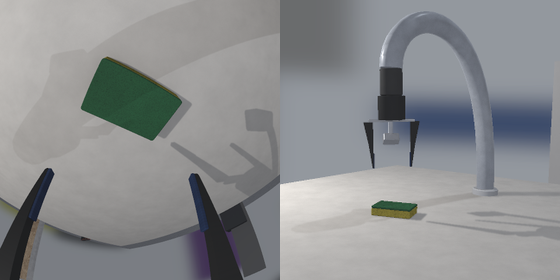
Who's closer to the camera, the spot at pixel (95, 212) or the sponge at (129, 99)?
the sponge at (129, 99)
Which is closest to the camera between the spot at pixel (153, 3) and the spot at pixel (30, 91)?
the spot at pixel (153, 3)
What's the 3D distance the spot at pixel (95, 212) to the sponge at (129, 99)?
38.6 cm
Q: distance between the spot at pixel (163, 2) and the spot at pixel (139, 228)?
65.4 cm
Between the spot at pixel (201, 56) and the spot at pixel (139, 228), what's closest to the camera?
the spot at pixel (201, 56)
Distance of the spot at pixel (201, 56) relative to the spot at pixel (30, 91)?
25.5 cm
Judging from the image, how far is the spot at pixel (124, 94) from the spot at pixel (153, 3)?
12.4 cm
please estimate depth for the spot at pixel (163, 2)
11.7 cm
